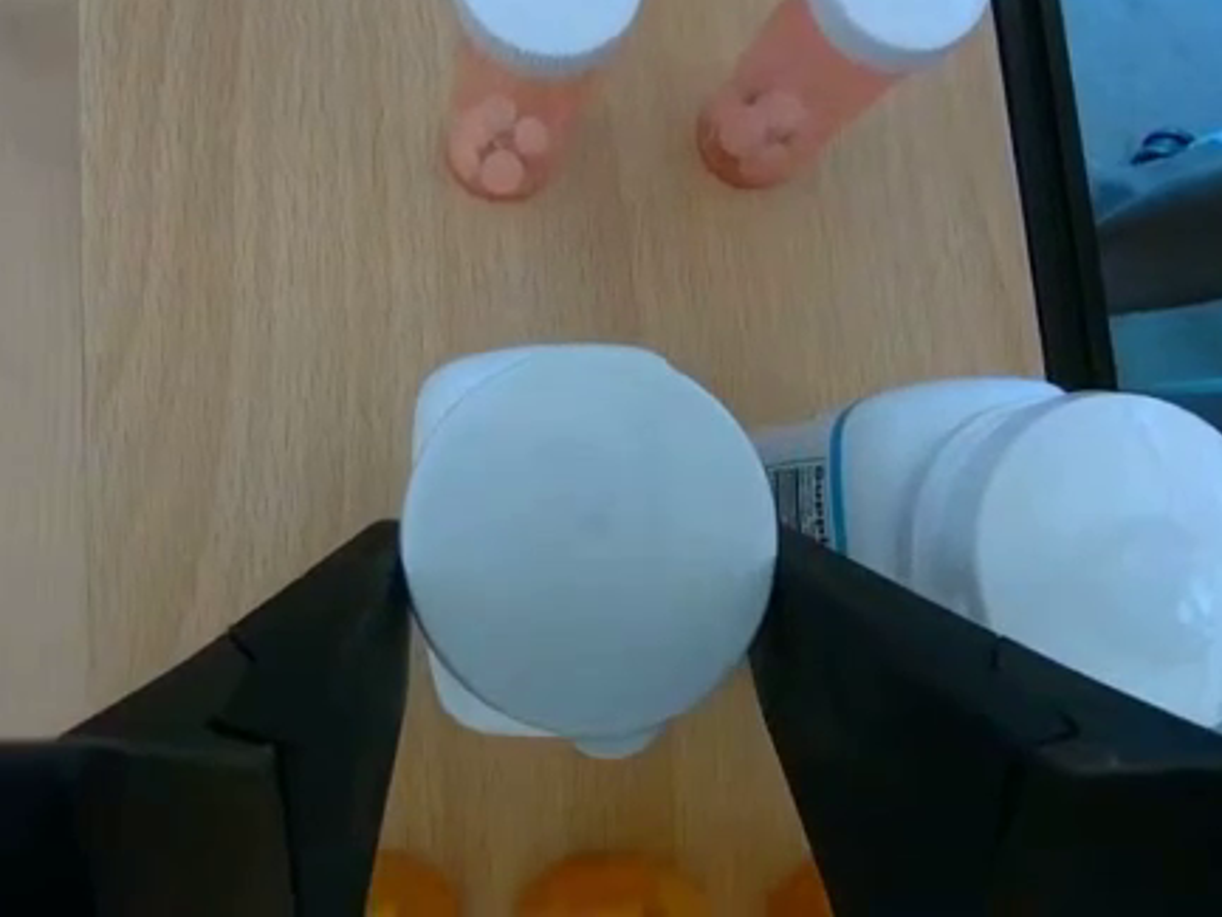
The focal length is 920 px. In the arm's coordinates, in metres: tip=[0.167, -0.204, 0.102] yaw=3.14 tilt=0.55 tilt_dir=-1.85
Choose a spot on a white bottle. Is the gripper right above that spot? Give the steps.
White bottle: pixel (585, 537)
Where the gripper would land: (578, 577)
Offset right in the image ≈ -0.004 m
Offset up in the image ≈ 0.004 m
Image right, in the arm's axes = (cos(yaw), sin(yaw)) = (cos(3.14), sin(3.14)) = (-1.000, 0.002)
Image up, in the arm's axes = (-sin(yaw), cos(yaw)) = (-0.002, -1.000)
Move = offset right · image right + offset up · image up = -0.004 · (-1.000, 0.002) + 0.004 · (-0.002, -1.000) = (0.004, -0.004) m
Goal = tip + move = (0.167, -0.204) + (0.004, -0.004) = (0.171, -0.208) m
Distance to move = √(0.004² + (-0.004)²) = 0.006 m
Lined up (within 0.02 m)? 0.006 < 0.02, so yes
